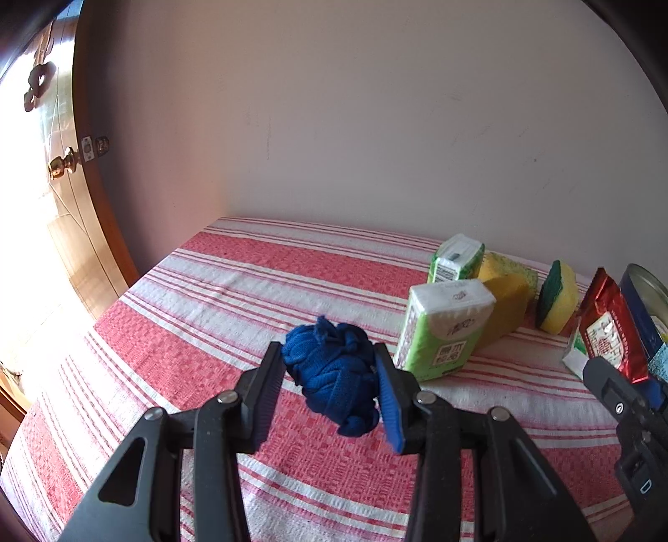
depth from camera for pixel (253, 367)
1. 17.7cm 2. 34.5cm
1. 17.7cm
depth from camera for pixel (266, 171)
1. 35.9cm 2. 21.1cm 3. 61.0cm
1. 35.9cm
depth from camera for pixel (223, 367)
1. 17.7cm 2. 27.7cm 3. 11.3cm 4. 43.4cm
1. 17.7cm
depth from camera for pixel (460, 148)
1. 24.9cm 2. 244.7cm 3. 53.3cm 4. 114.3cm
1. 24.9cm
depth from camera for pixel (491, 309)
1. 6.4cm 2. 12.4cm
2. 12.4cm
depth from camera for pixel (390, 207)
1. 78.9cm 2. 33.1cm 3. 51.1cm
2. 33.1cm
